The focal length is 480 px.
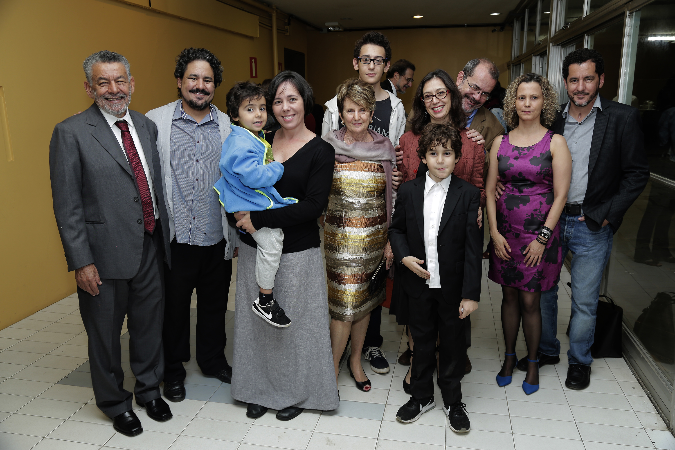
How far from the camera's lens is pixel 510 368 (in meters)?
2.98

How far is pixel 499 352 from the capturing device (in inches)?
134

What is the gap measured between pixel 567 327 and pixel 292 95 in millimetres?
2864

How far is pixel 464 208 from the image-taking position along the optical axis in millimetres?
2416

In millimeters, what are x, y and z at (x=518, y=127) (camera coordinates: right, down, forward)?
(1055, -566, 2797)

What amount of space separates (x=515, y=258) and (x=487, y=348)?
946 mm

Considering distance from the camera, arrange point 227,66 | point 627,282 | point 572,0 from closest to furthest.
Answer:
point 627,282 < point 572,0 < point 227,66

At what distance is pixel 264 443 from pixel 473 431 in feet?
3.57

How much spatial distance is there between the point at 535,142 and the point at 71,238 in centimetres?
249

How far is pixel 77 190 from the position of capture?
7.62 ft

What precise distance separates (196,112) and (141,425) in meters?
1.75

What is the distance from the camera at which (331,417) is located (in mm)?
2660

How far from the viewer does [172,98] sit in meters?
5.85

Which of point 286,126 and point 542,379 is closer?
point 286,126

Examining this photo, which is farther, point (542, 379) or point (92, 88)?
point (542, 379)

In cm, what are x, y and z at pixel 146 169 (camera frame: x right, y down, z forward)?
(-102, -30, 257)

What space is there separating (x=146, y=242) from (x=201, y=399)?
3.30 ft

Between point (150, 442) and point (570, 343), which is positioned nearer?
point (150, 442)

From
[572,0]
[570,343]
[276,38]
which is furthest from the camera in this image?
[276,38]

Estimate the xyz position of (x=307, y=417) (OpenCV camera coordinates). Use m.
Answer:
(-0.17, 1.07, 2.67)

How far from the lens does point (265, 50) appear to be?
879 cm

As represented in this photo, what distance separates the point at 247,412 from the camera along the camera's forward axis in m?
2.69

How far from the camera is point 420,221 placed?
2469 millimetres
